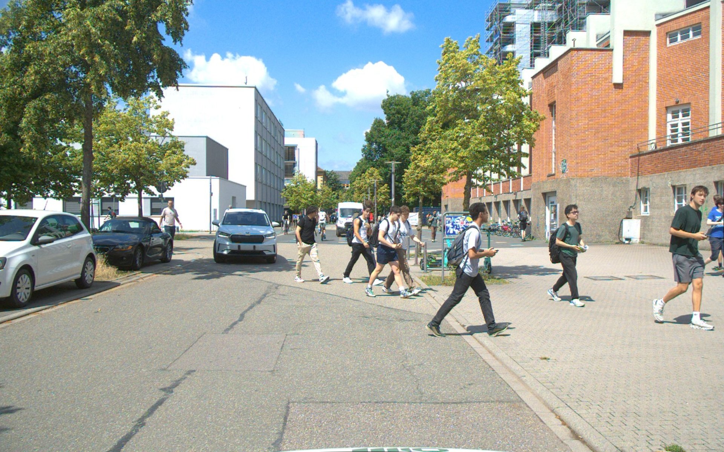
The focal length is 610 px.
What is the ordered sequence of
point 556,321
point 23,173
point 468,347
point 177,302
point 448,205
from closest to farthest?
point 468,347, point 556,321, point 177,302, point 23,173, point 448,205

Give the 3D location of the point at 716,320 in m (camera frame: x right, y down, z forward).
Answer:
(5.23, 1.40, 9.13)

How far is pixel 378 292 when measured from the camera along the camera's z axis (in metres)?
13.0

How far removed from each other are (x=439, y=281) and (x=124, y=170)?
72.5 ft

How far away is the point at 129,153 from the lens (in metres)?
33.3

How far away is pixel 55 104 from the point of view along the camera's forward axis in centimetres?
1283

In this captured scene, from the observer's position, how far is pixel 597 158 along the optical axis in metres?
29.4

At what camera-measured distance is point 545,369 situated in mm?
6367

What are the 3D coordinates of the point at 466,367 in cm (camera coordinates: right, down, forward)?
(105, 148, 650)

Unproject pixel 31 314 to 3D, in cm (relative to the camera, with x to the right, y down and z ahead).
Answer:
(-497, 130, 900)

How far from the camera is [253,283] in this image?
13.9 metres

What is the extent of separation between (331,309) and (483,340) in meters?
3.24

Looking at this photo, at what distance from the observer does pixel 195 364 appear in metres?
6.45

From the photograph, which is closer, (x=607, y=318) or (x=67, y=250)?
(x=607, y=318)

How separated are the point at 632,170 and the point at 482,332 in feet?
77.9

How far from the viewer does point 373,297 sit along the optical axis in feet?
39.0

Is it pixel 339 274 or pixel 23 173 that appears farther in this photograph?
pixel 23 173

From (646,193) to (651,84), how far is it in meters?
5.17

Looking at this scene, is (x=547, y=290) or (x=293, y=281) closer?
(x=547, y=290)

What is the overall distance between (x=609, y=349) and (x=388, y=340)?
106 inches

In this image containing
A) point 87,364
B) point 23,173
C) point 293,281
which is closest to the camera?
point 87,364

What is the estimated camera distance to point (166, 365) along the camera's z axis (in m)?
6.30

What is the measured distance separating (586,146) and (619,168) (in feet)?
6.33
